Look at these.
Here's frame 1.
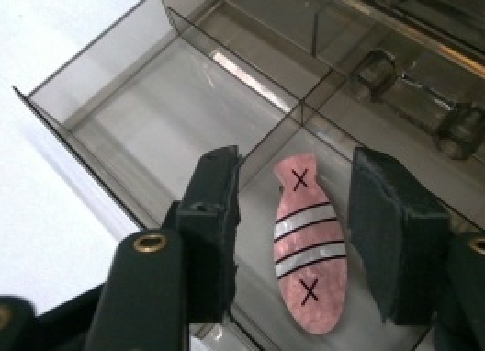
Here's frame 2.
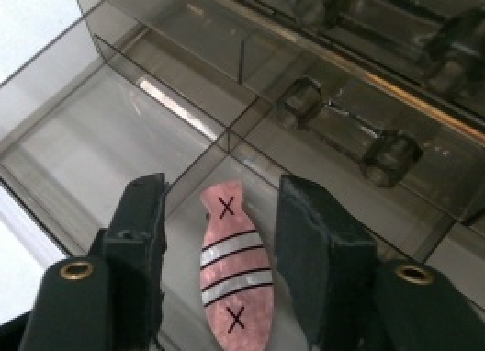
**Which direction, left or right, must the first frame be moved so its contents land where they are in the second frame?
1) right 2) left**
2

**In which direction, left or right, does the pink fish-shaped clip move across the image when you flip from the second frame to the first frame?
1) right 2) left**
1

